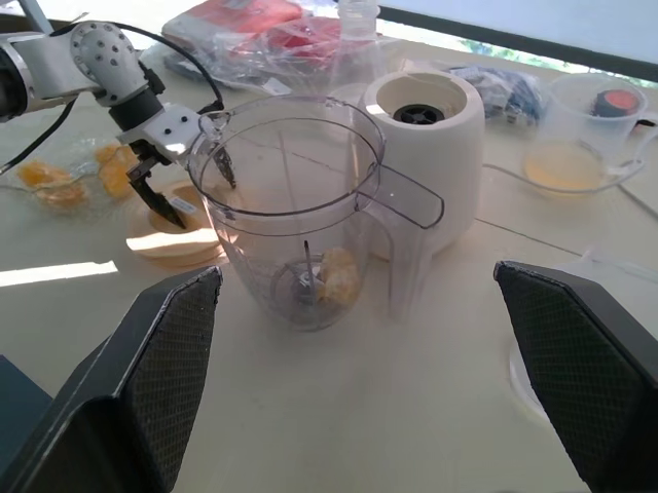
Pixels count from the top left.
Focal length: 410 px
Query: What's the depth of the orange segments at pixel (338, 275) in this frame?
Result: I'd say 31.6cm.
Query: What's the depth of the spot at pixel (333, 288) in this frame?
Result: I'd say 32.8cm.
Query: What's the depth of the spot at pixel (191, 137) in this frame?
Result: I'd say 36.6cm.
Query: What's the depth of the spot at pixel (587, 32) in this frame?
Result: I'd say 75.4cm.
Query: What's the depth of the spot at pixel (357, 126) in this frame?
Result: I'd say 31.1cm.
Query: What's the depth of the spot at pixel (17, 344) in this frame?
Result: I'd say 39.1cm.
